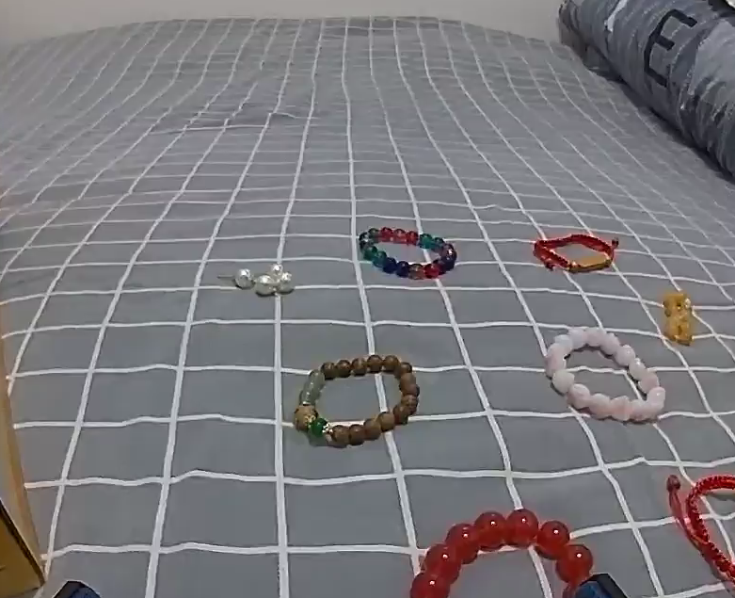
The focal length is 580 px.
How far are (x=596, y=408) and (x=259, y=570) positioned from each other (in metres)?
0.18

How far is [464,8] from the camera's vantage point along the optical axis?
1.19 meters

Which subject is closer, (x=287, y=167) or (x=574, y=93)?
(x=287, y=167)

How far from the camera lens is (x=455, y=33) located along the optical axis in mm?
1135

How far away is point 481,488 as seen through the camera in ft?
0.74

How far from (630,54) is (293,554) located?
1082mm

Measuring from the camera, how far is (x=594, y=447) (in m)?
0.25

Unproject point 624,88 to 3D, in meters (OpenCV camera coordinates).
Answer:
(0.510, -0.447, 1.039)

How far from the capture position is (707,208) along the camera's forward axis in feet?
1.94

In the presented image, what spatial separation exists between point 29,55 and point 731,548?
4.473ft

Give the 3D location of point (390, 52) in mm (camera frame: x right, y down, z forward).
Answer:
(46, -472, 1029)

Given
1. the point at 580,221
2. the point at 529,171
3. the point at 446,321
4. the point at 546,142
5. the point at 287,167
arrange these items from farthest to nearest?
the point at 546,142
the point at 529,171
the point at 287,167
the point at 580,221
the point at 446,321

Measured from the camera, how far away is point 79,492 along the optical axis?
0.691 feet

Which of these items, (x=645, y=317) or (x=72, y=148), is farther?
(x=72, y=148)

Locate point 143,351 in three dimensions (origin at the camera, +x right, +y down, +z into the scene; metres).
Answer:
(-0.117, 0.024, 0.288)

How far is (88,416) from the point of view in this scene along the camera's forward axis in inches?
9.77

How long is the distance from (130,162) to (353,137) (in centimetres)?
24.6

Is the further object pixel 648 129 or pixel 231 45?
pixel 231 45

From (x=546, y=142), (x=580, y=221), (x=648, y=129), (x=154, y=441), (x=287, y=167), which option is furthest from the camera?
(x=648, y=129)

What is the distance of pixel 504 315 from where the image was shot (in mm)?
338

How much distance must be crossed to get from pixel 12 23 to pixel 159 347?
1.27 metres

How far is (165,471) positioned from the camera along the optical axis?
22.3cm

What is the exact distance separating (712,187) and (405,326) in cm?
61.8
